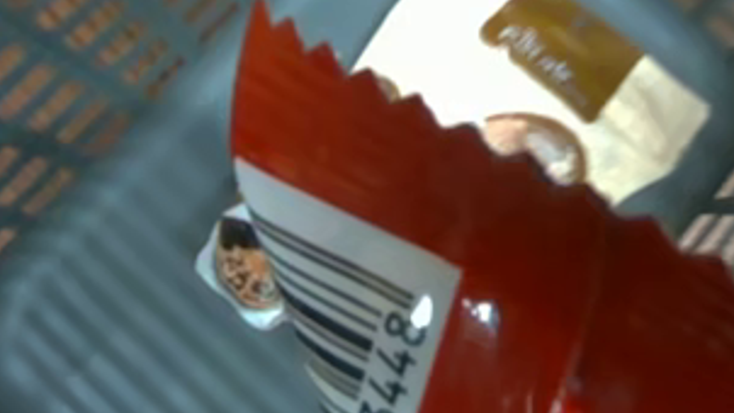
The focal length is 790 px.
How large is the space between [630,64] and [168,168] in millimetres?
237

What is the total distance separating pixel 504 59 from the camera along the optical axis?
1.260 ft

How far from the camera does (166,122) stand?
0.397 metres

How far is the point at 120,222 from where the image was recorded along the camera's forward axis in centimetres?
40.0

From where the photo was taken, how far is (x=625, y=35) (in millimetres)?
391

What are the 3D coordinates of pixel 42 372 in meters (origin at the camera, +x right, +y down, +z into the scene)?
(-0.150, 0.076, 0.397)

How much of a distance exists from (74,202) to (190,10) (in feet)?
0.363

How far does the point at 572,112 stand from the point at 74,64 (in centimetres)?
22.6

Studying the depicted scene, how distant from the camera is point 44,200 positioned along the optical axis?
37.9 cm

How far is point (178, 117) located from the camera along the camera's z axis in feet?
1.305

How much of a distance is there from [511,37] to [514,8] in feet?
0.053

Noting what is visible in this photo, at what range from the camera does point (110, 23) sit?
317mm

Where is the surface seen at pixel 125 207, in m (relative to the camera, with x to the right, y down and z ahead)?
(-0.116, -0.001, 0.400)

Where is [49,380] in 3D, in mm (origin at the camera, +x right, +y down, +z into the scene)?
(-146, 80, 396)

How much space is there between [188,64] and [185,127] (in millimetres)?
32

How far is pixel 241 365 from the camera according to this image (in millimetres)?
393

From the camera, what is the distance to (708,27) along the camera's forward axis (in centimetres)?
37.1

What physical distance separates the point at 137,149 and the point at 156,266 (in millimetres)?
57
